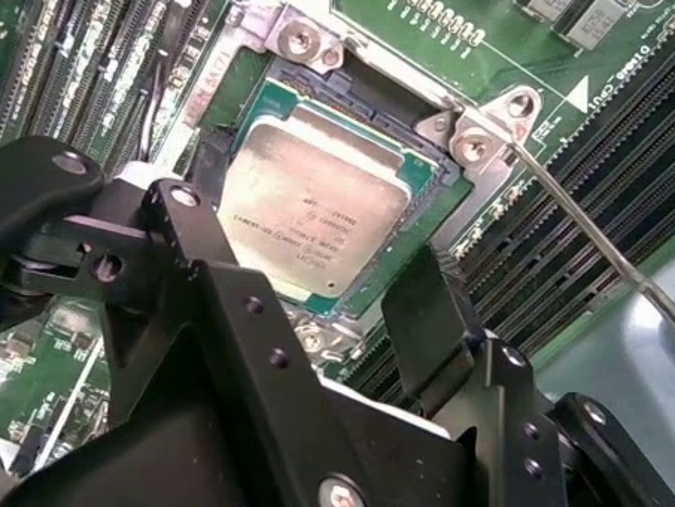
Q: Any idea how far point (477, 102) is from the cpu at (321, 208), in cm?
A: 4.3cm
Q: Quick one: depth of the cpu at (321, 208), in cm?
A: 14.1cm
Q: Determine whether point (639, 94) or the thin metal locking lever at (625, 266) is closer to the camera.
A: The thin metal locking lever at (625, 266)
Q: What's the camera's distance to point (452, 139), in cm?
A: 13.5cm
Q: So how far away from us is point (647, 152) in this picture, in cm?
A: 14.1cm
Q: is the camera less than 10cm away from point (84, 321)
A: No
